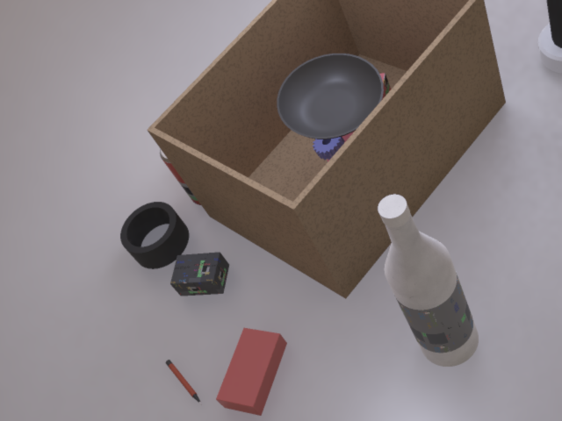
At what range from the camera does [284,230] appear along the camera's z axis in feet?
3.614

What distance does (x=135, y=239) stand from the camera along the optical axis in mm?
1351

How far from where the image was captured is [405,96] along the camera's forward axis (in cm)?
107.5

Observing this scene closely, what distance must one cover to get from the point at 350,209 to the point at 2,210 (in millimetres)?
764

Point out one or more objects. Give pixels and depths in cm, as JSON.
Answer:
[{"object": "pen", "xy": [183, 381], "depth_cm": 117.1}, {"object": "box", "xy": [200, 274], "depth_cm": 123.4}, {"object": "bottle", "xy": [427, 288], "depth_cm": 90.8}, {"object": "block", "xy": [252, 371], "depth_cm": 111.4}]

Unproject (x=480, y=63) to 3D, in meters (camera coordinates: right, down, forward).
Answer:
(0.283, -0.209, 1.175)

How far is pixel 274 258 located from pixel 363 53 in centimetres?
41.8

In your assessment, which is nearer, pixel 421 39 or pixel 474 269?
pixel 474 269

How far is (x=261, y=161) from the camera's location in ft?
4.505

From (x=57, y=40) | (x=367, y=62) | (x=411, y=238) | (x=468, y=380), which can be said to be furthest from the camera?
(x=57, y=40)

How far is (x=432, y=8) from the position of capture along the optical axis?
1.196m

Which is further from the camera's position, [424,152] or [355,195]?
[424,152]

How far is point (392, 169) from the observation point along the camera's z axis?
1120 mm

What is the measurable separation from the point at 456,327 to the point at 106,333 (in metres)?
0.565

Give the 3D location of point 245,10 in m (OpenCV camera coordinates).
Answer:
(-0.070, -0.397, 1.641)

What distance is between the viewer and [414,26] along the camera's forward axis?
1265 mm

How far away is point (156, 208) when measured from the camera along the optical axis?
133.8cm

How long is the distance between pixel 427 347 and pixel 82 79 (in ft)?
3.263
